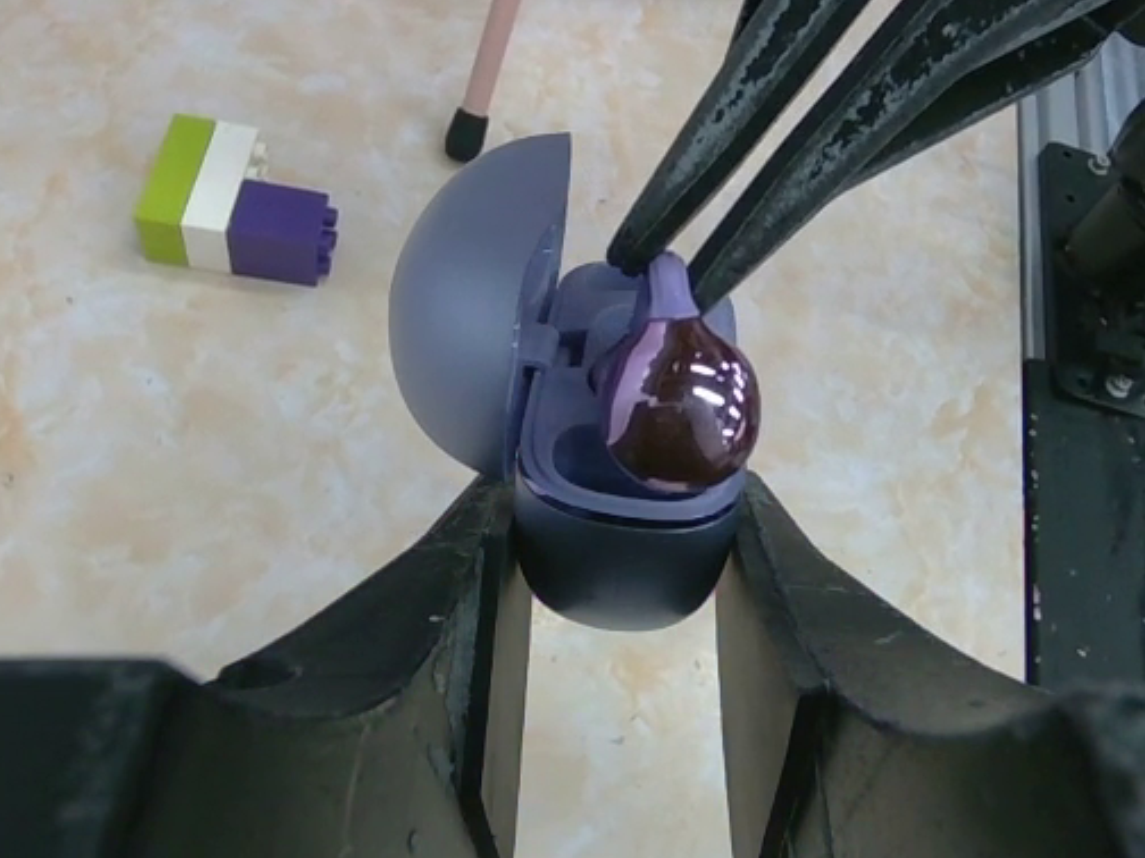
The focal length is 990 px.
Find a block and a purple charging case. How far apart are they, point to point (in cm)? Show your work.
Block: pixel (287, 219), depth ~ 44.0 cm
Purple charging case: pixel (500, 332), depth ~ 10.5 cm
Difference in the image plane ~ 15.0 cm
Depth difference = 44.0 - 10.5 = 33.5 cm
Straight-line distance = sqrt(difference in the image plane**2 + depth difference**2) = sqrt(15.0**2 + 33.5**2) = 36.7 cm
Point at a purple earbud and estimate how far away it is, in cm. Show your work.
Position in the image: (673, 384)
Edge pixels: (605, 424), (730, 342)
Apparent size = sqrt((730 - 605)**2 + (424 - 342)**2) = 149 px
Physical size ~ 1.6 cm
Distance from the camera = focal length * physical size / apparent size = 990 * 1.6 / 149 = 10.6 cm
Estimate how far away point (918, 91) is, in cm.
9.8
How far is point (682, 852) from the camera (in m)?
0.372
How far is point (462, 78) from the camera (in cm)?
55.6
